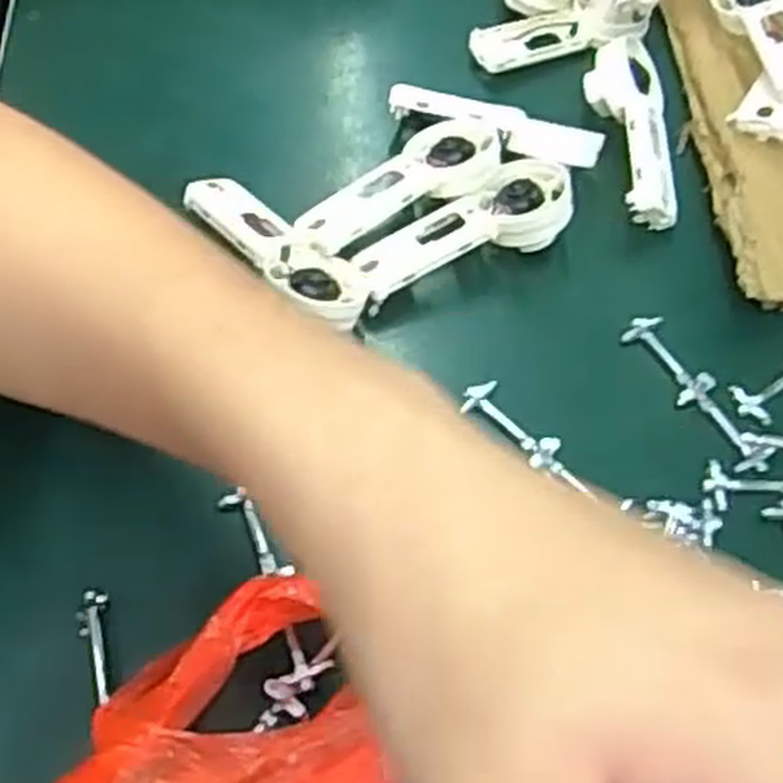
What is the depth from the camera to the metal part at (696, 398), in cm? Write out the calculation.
Edge pixels: (632, 320), (764, 467)
Actual size across the view: about 7.5 cm
Size in pixels = sqrt((764 - 632)^2 + (467 - 320)^2) = 198 px
Focal length: about 1000 px
Depth = focal length * actual size / size in pixels = 1000 * 7.5 / 198 = 37.9 cm
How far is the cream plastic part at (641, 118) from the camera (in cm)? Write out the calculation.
Edge pixels: (605, 43), (674, 225)
Actual size across the view: about 8.5 cm
Size in pixels = sqrt((674 - 605)^2 + (225 - 43)^2) = 195 px
Depth = focal length * actual size / size in pixels = 1000 * 8.5 / 195 = 43.6 cm
